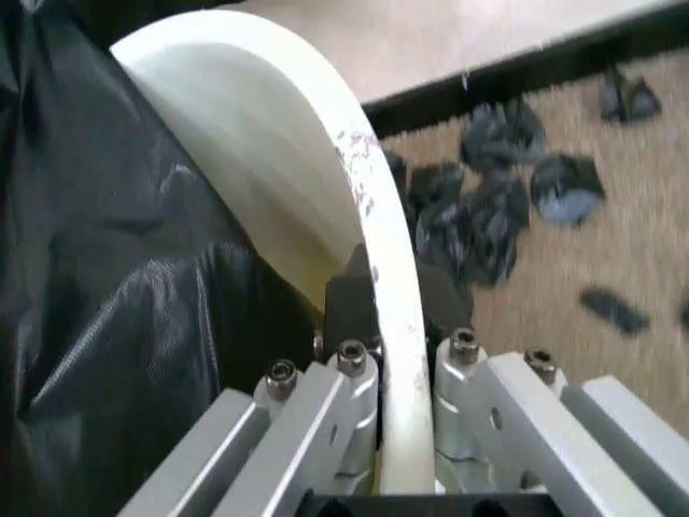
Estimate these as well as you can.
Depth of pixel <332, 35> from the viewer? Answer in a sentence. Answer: The image puts pixel <332, 35> at a depth of 37.0 cm.
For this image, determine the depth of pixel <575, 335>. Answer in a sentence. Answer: The range from the camera to pixel <575, 335> is 33.4 cm.
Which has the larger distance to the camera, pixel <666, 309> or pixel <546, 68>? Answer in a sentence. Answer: Of pixel <666, 309> and pixel <546, 68>, the more distant from the viewpoint is pixel <546, 68>.
